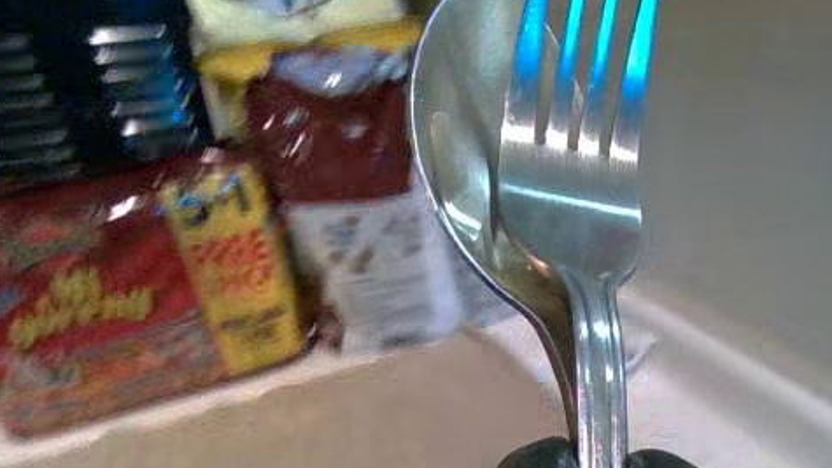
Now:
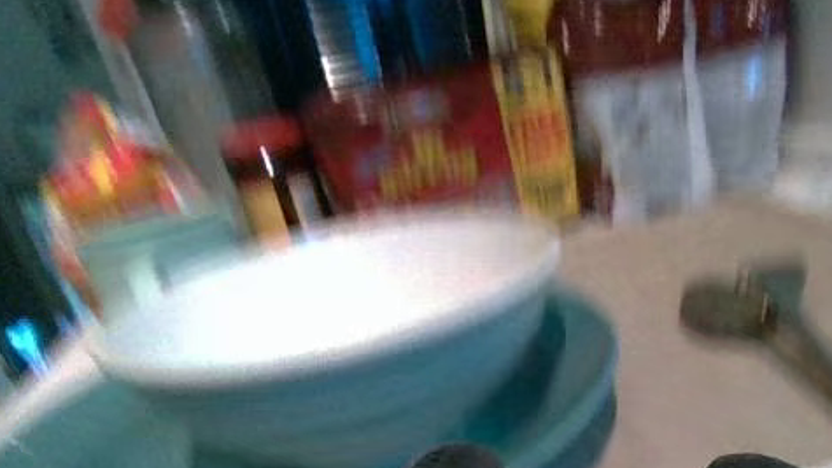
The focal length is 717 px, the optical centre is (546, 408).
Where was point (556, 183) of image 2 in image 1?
[263, 314]
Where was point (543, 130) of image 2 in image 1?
[239, 256]
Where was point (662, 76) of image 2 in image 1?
[387, 200]
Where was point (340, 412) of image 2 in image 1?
out of view
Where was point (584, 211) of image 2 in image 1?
[305, 342]
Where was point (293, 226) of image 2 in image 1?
out of view
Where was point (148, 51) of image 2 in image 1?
out of view
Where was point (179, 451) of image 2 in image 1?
out of view
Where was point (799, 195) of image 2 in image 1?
hidden
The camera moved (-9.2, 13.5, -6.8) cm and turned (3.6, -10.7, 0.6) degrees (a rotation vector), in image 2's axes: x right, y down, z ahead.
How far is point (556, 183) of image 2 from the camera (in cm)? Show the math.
In image 1: (263, 314)
Lens distortion: small
Corrected for the turn = (263, 314) rotated by (-3.6, 10.7, -0.6) degrees = (409, 365)
Disparity in y = 365 − 183 = 182 px
Pixels from centre = 365 − 408 = -43 px
Depth = (focal length × move down − pixels from centre × move ahead) ÷ disparity = (717 × 13.5 − (-43) × (-6.8)) ÷ 182 = (9679.5 − 292.4) ÷ 182 = 9387.1 ÷ 182 = 51.6 cm
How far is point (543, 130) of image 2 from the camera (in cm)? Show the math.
In image 1: (239, 256)
Lens distortion: small
Corrected for the turn = (239, 256) rotated by (-3.6, 10.7, -0.6) degrees = (388, 312)
Disparity in y = 312 − 130 = 182 px
Pixels from centre = 312 − 408 = -96 px
Depth = (focal length × move down − pixels from centre × move ahead) ÷ disparity = (717 × 13.5 − (-96) × (-6.8)) ÷ 182 = (9679.5 − 652.8) ÷ 182 = 9026.7 ÷ 182 = 49.6 cm
